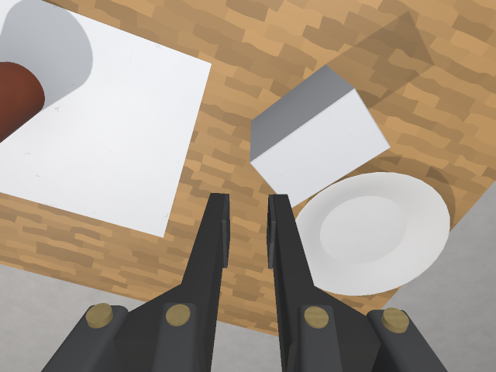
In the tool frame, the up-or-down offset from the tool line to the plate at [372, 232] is 6.7 in down.
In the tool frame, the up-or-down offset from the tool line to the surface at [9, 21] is 2.2 in up.
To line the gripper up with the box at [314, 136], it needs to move 1.8 in to the right.
